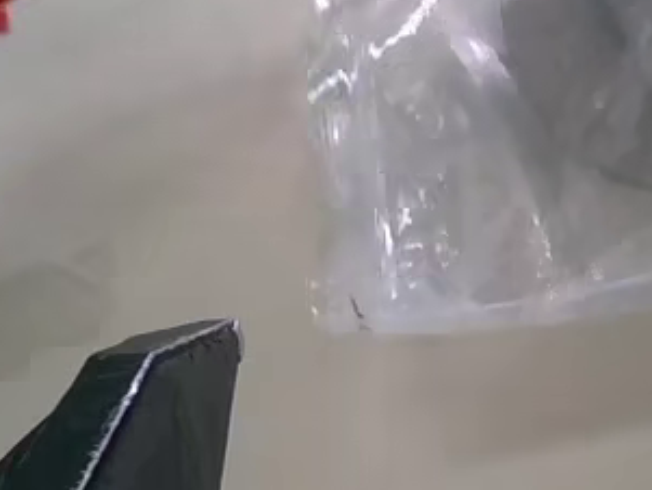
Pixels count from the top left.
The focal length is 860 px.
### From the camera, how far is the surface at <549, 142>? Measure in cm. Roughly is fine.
~24cm

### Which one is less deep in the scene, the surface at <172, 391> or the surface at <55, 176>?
the surface at <172, 391>

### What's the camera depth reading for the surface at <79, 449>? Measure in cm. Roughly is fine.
~7cm

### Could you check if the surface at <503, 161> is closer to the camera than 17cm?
no

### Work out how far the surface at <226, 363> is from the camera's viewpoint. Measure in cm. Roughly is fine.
~10cm

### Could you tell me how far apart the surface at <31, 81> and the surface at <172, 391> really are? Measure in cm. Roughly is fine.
~31cm

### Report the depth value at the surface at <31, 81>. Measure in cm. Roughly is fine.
~36cm

